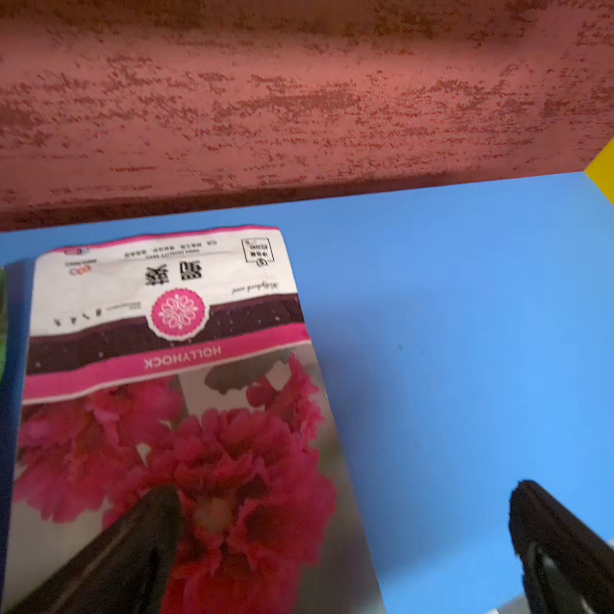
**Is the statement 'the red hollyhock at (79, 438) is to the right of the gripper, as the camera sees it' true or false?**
false

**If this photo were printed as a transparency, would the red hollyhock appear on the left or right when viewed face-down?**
right

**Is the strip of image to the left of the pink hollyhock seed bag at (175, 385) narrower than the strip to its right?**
yes

